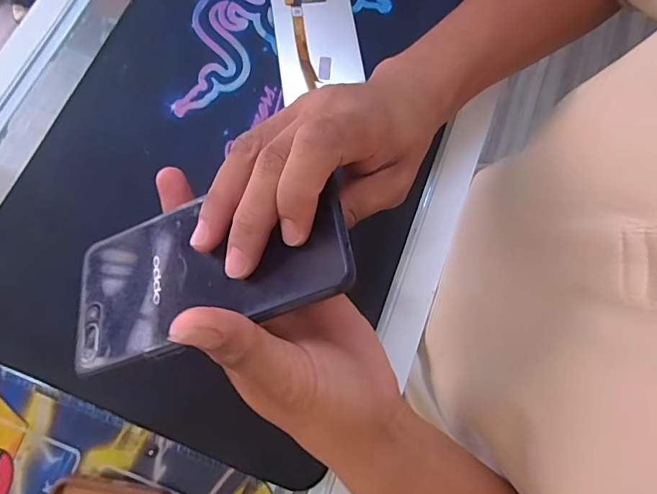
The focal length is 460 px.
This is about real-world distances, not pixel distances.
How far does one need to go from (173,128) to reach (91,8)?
16.5cm

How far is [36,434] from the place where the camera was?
0.33 meters

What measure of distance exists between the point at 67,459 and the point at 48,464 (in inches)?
0.47

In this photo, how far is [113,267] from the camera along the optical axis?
257 millimetres

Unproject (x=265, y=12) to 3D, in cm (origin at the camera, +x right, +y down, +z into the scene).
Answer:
(-5.6, -21.0, 38.8)

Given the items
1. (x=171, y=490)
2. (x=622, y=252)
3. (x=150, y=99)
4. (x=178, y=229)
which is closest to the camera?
(x=622, y=252)

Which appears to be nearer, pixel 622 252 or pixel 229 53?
pixel 622 252

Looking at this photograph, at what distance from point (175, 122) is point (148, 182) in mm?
54

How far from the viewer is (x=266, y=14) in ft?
1.28

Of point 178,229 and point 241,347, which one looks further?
point 178,229

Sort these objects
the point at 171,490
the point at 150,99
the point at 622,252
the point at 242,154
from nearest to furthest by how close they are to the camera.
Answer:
the point at 622,252 < the point at 242,154 < the point at 171,490 < the point at 150,99

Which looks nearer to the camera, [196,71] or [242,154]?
[242,154]

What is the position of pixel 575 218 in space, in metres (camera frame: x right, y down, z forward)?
(0.118, -0.015, 0.218)

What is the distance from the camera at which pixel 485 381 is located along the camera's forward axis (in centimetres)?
26.4

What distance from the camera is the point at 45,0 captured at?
397mm

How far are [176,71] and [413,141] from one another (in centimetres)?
23.9

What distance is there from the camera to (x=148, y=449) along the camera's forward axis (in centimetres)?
33.1

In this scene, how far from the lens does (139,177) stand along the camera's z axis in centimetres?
36.4

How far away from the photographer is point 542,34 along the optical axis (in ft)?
1.02

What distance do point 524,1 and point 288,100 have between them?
19.0cm

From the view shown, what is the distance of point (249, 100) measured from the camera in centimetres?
37.3

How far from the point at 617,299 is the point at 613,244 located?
2.3 centimetres

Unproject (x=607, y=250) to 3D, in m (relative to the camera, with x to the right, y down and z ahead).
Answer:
(0.121, 0.000, 0.201)
